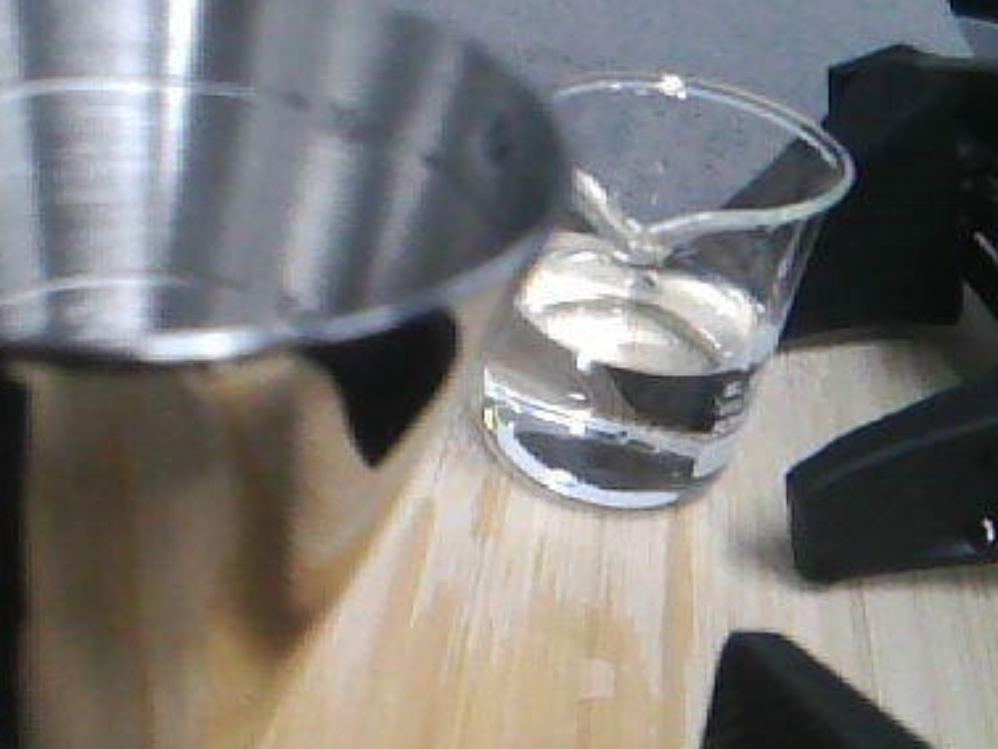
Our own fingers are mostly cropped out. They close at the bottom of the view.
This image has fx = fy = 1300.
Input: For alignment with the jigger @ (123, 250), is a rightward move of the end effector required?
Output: No
